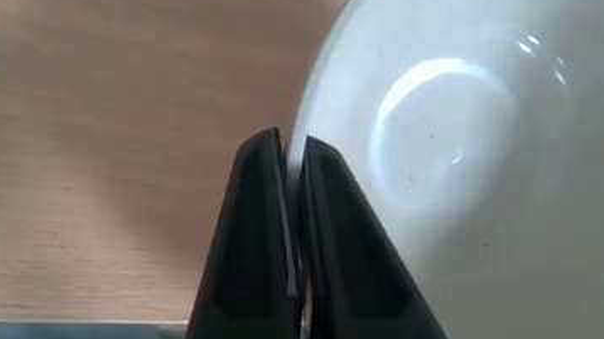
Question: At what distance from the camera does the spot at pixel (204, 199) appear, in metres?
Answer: I'd estimate 0.177 m.

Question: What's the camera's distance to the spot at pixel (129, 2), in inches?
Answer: 6.7 in, roughly.

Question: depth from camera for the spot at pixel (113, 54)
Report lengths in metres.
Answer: 0.163 m from the camera.

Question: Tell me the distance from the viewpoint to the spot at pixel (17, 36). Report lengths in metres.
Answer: Roughly 0.147 m from the viewpoint.

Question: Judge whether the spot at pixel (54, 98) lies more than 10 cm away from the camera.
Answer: yes

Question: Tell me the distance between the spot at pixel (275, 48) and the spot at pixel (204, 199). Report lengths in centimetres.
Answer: 6.5 cm or so.

